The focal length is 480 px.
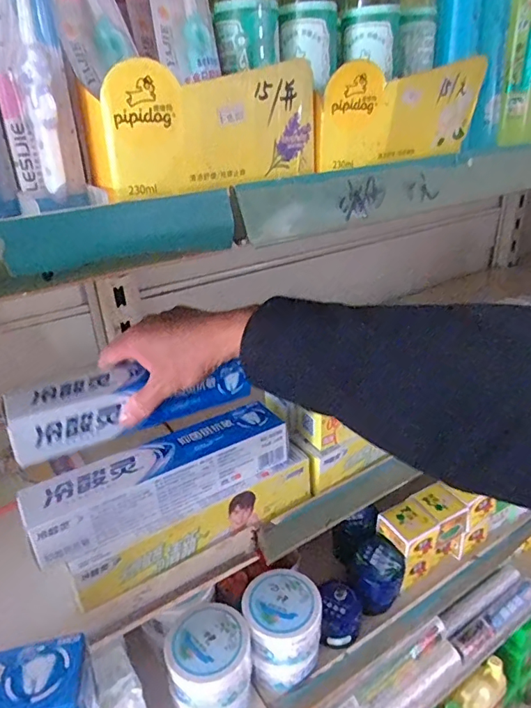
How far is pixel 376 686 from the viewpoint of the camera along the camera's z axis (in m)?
0.797

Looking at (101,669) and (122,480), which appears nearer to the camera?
(122,480)

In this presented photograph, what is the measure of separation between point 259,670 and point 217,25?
684mm

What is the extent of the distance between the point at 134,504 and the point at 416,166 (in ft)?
1.148

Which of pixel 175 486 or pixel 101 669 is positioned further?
pixel 101 669

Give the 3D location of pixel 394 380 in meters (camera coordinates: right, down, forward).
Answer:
(0.098, 0.020, 0.370)

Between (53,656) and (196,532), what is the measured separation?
0.535 ft

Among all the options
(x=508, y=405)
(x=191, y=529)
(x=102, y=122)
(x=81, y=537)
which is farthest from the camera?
(x=191, y=529)

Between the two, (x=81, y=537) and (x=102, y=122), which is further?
(x=81, y=537)

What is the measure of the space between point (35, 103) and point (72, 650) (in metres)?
0.317

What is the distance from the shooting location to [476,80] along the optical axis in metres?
0.418

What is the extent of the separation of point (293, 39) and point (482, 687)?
1243mm

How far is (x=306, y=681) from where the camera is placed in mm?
602

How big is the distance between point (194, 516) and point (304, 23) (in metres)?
0.405

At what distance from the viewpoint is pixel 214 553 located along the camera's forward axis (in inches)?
17.03

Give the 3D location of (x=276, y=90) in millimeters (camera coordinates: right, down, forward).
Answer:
(7, -182, 335)

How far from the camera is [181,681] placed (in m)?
0.526

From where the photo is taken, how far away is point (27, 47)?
27.5 centimetres

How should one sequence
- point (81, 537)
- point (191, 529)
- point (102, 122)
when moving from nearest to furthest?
point (102, 122), point (81, 537), point (191, 529)

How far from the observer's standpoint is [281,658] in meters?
0.570

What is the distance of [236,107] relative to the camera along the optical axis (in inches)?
12.67

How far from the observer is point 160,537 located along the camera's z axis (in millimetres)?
402

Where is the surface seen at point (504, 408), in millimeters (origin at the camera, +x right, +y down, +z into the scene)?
(161, 36, 328)
